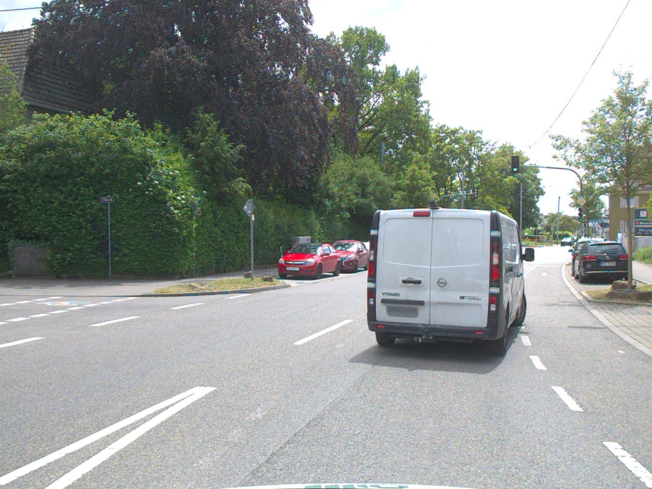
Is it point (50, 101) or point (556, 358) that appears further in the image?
point (50, 101)

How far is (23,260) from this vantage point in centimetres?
2230

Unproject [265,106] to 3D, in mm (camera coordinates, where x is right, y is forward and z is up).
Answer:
(-3291, 35496, 7116)

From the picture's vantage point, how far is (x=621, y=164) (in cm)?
1830

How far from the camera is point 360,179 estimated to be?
46.4m

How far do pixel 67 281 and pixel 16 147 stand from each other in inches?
199

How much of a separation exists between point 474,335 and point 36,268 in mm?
18391

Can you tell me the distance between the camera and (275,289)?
70.3 ft

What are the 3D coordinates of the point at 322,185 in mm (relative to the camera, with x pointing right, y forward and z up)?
(-241, 41713, 3582)

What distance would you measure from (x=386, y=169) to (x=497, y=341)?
4304cm

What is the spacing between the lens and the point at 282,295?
18.7 metres

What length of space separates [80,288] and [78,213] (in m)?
3.07

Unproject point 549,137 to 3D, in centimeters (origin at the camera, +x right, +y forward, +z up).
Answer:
(621, 1835, 284)

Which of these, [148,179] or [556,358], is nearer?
[556,358]

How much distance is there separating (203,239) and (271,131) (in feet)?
22.6

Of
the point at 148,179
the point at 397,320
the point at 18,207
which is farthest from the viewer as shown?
the point at 148,179

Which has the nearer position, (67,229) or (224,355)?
(224,355)

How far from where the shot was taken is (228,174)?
28.5 meters

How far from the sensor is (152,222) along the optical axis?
23825 millimetres

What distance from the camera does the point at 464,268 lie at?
8.58 m

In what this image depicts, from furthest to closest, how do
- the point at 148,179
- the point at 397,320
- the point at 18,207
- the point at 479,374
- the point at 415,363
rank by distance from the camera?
the point at 148,179 > the point at 18,207 > the point at 397,320 > the point at 415,363 > the point at 479,374

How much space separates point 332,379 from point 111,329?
6040mm

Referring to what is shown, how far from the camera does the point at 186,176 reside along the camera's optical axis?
25946mm
